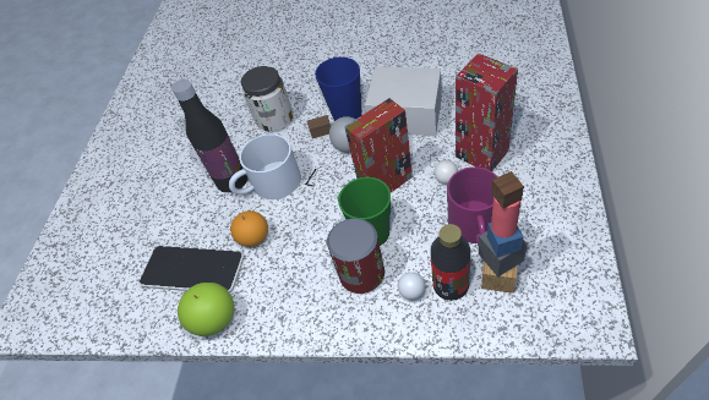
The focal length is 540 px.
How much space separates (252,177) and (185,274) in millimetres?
193

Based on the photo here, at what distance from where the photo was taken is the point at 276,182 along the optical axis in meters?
0.963

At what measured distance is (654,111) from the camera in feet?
2.651

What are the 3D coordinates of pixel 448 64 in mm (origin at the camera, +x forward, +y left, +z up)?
(1152, -204, 294)

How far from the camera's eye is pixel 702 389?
1.239m

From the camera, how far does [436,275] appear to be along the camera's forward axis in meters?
0.783

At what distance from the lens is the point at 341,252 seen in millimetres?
778

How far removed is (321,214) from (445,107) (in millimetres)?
341

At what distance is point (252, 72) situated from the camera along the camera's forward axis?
41.37 inches

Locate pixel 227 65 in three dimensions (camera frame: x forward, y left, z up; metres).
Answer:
(1.252, 0.282, 0.302)

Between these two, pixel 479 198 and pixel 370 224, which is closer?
pixel 370 224

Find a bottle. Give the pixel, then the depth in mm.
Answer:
[208,138], 915 mm

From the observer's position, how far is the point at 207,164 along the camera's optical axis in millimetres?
964

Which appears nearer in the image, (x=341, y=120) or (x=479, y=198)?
(x=479, y=198)

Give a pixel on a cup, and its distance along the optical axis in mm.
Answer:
(343, 94), 1009 mm

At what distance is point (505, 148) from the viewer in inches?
37.76

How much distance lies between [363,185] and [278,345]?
0.277 m

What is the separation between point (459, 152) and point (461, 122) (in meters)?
0.077

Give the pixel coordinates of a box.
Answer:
[409,94]
